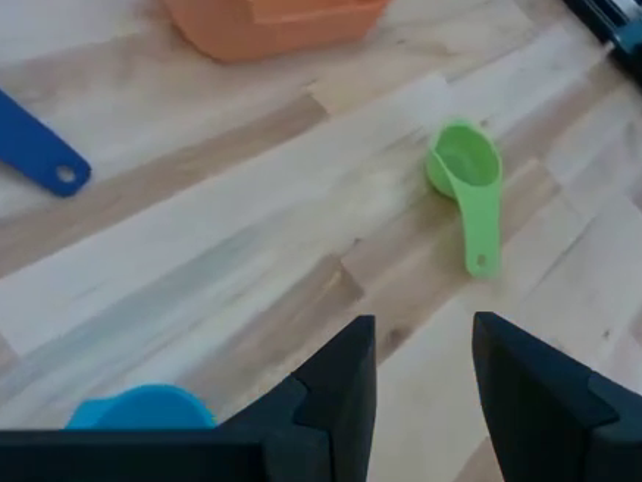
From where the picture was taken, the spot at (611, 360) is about 0.392 m away.
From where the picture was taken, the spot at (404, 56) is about 0.486 m away.
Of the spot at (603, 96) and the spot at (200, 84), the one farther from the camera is the spot at (603, 96).
